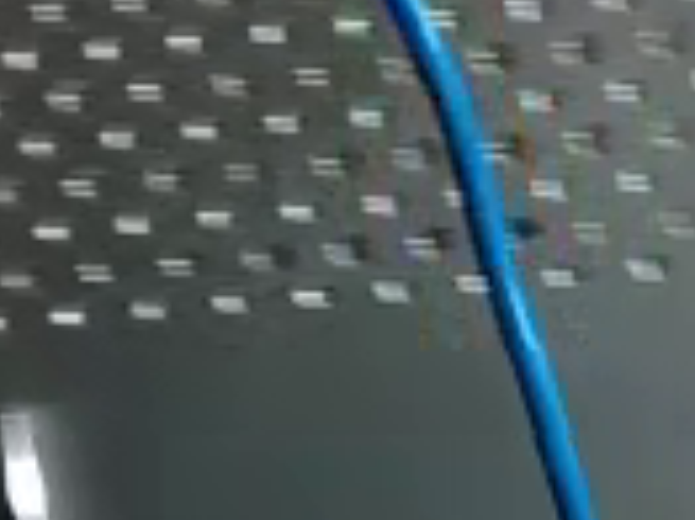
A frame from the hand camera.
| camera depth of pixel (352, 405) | 15.1 in. |
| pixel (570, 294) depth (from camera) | 14.5 in. |
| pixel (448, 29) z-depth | 14.6 in. |
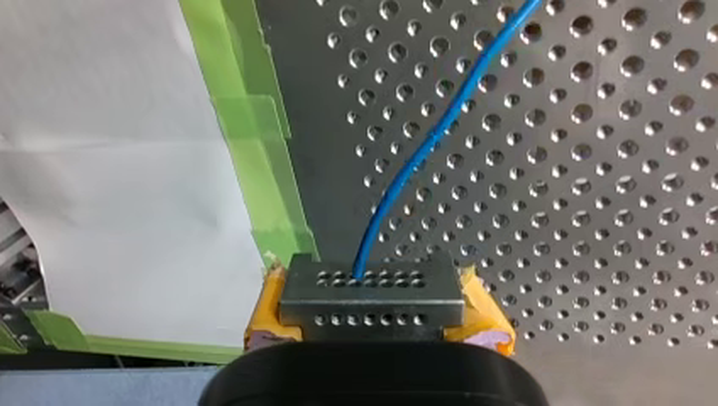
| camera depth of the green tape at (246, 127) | 11.7 in. |
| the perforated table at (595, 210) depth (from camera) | 10.5 in. |
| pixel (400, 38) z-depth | 9.5 in. |
